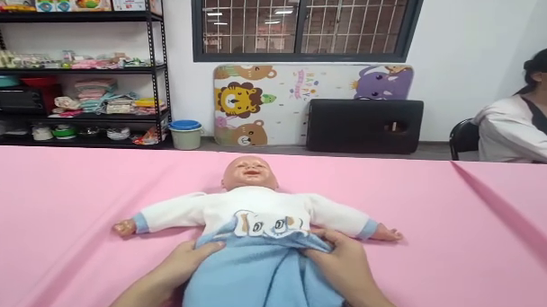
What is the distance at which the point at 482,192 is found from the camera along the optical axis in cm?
78.9

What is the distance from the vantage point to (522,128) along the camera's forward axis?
3.925 feet

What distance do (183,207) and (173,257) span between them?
146 mm

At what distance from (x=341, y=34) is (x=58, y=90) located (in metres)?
2.578

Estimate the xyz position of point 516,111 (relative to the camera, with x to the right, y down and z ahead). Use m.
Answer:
(0.877, -0.219, 1.257)

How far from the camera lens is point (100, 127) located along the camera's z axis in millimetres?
2250

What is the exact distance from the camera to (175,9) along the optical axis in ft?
6.067

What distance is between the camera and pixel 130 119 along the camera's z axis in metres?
2.170

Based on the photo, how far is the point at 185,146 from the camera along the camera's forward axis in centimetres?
232.6

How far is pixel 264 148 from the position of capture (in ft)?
8.451

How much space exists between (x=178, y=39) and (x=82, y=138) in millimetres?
1409

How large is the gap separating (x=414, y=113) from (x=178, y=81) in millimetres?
2049

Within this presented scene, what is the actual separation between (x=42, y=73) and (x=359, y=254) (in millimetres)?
2635

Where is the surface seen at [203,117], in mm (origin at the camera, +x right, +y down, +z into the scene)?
(-592, -396, 2311)

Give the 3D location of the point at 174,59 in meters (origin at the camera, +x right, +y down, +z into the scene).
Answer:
(-0.776, -0.979, 2.058)

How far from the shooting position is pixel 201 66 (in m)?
2.117

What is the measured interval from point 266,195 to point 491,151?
114.1 centimetres

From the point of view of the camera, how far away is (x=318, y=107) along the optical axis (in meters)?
2.547
